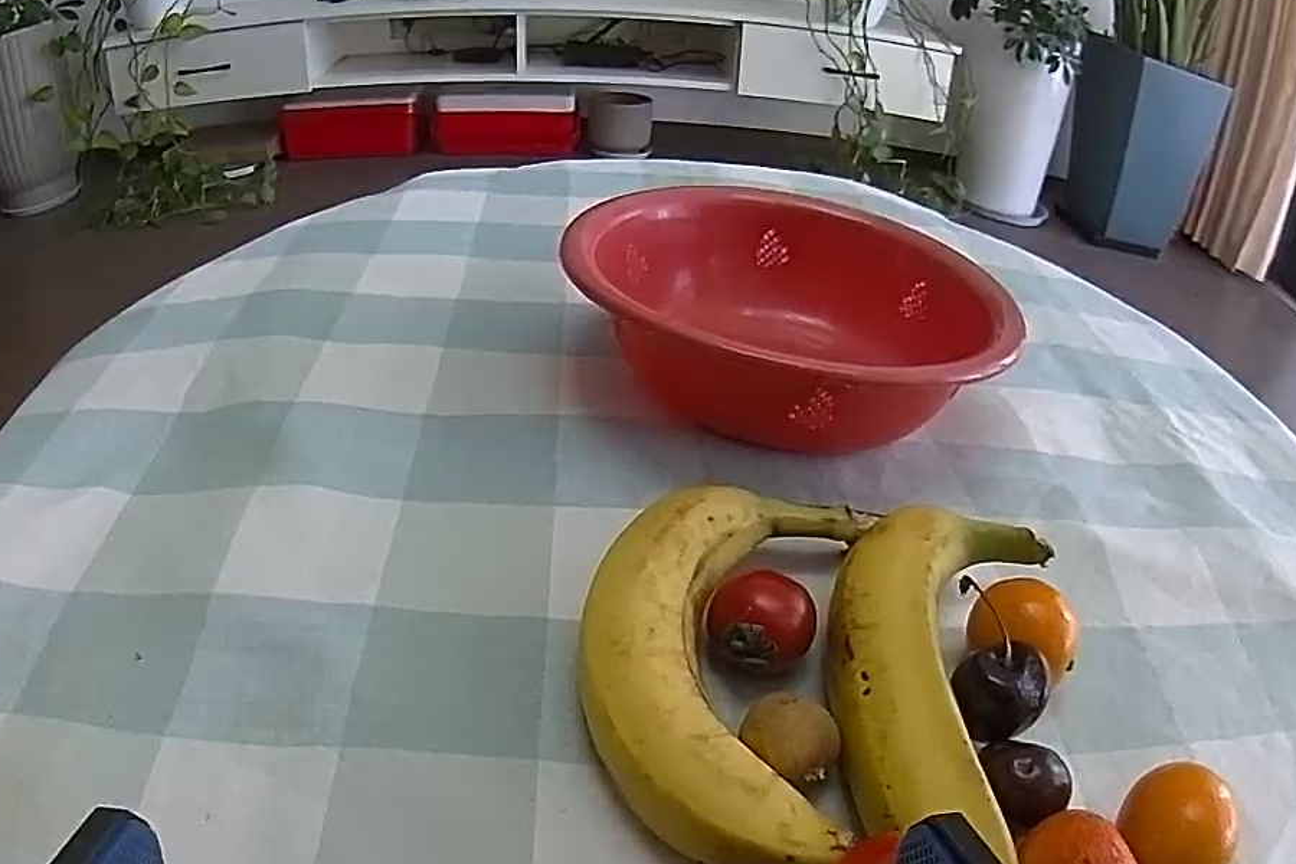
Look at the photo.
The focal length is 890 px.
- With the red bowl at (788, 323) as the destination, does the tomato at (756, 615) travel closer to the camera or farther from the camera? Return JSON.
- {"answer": "farther"}
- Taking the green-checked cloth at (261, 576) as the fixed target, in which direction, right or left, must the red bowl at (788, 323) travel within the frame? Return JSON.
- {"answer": "left"}
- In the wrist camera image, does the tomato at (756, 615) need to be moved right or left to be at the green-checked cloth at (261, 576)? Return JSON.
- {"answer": "left"}
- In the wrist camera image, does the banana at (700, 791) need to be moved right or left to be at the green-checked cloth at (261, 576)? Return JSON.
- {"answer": "left"}
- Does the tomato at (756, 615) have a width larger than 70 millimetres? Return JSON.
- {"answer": false}
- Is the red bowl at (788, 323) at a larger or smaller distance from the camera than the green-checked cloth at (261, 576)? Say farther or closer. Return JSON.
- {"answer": "farther"}
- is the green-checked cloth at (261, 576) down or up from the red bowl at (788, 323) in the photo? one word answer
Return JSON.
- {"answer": "down"}
